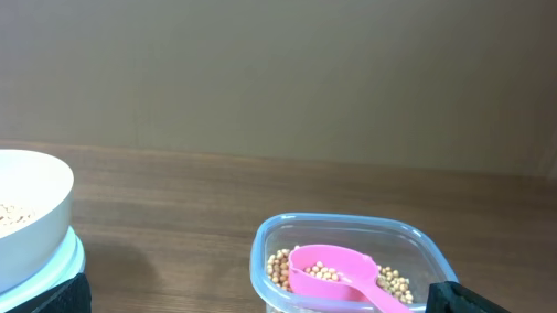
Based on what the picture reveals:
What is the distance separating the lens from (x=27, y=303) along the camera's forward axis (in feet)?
0.235

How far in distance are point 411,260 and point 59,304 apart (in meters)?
0.317

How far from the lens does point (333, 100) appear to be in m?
0.600

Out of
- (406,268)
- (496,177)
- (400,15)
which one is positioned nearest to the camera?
(406,268)

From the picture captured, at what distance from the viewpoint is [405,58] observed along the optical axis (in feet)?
1.888

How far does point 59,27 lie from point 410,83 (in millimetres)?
561

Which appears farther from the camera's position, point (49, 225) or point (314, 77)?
point (314, 77)

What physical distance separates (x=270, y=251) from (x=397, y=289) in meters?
0.121

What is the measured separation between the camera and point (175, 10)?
536mm

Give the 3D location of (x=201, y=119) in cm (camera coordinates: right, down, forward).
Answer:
(-13.2, -6.3, 60.8)

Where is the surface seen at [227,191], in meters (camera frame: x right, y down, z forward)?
(-0.074, 0.051, 0.516)

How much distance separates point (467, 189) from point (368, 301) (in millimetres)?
421

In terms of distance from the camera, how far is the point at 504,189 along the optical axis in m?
0.607

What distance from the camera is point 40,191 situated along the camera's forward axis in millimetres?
343

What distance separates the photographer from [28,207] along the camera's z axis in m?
0.341

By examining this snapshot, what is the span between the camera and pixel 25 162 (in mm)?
343

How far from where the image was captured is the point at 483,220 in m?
0.506

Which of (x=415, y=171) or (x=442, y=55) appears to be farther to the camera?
(x=415, y=171)

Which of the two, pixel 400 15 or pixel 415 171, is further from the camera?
pixel 415 171

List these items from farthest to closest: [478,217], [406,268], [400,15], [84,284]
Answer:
[400,15] → [478,217] → [406,268] → [84,284]

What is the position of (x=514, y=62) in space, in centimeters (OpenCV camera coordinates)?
(37.4, -14.9, 58.2)

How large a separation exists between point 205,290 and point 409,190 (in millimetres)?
369

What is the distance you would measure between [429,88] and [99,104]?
0.548 m
